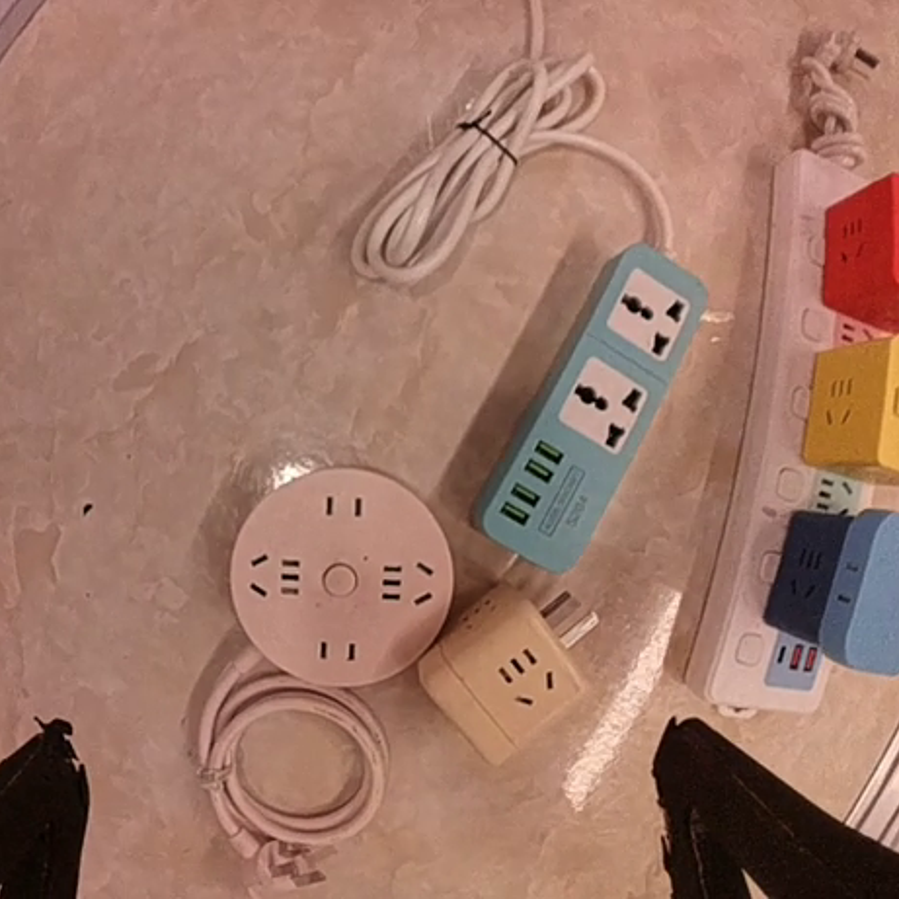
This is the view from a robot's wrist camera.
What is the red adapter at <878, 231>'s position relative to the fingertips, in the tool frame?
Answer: Right 24.5 centimetres, up 6.2 centimetres, forward 20.4 centimetres.
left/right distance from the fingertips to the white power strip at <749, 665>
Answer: Right 19.3 centimetres.
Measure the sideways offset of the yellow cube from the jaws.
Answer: Right 22.8 centimetres.
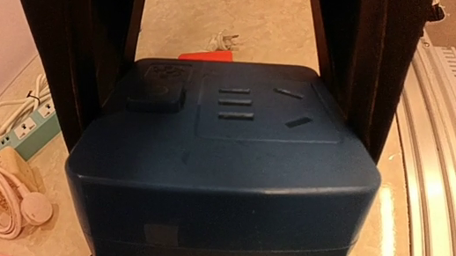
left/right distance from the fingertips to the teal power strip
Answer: Left 24.6 centimetres.
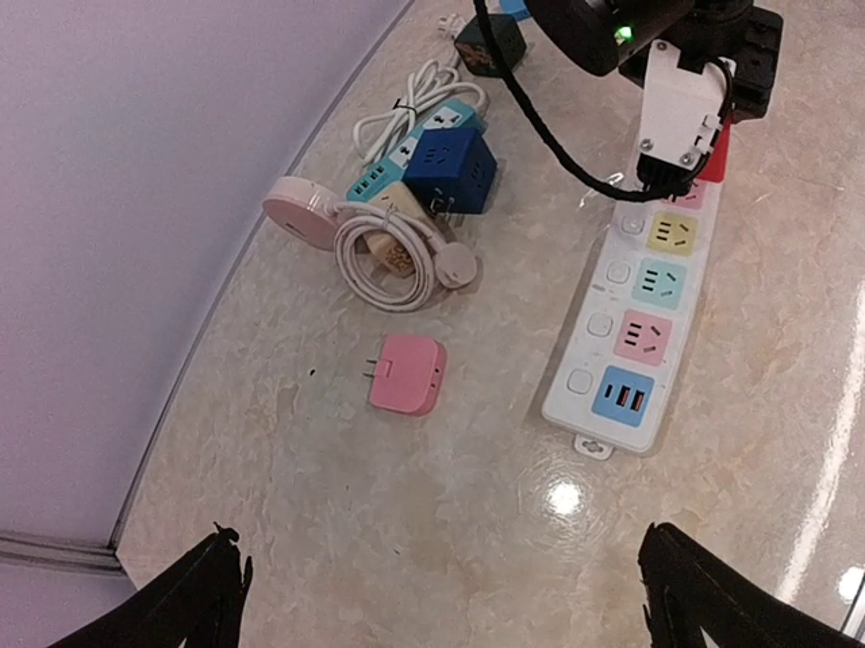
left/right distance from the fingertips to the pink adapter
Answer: Left 2.1 centimetres.
